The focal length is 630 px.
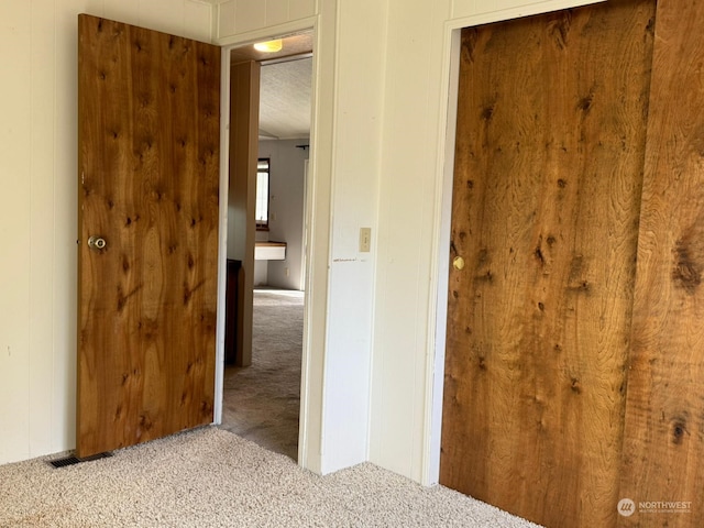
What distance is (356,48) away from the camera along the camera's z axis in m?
2.65

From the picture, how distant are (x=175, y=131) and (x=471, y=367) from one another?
172cm

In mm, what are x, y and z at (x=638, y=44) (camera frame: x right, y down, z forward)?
(944, -723, 2090)

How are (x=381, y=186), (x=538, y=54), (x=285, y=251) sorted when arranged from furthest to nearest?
1. (x=285, y=251)
2. (x=381, y=186)
3. (x=538, y=54)

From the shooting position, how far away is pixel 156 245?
2961 millimetres

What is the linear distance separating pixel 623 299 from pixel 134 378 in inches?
83.5

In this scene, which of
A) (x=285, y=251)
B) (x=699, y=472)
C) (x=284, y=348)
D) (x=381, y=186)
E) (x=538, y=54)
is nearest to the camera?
(x=699, y=472)

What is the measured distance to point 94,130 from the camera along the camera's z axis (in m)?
2.71

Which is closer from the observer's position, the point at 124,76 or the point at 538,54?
the point at 538,54

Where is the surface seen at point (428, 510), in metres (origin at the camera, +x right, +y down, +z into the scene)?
(0.29, 0.94, 2.42)

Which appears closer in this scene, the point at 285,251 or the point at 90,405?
the point at 90,405

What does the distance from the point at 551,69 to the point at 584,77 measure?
0.43 feet

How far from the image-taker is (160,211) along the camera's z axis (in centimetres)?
295

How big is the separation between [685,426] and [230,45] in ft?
8.45

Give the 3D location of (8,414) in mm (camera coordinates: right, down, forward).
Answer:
(-1456, 636, 2686)

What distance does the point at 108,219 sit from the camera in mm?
2771

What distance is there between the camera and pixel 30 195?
2682 millimetres

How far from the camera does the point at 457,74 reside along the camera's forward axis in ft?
8.34

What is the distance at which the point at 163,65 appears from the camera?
2.91 m

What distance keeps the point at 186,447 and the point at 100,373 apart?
21.0 inches

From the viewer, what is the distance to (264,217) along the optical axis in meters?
9.31

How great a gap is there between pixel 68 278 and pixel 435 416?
1.71 m

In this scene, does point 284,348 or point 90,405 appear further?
point 284,348
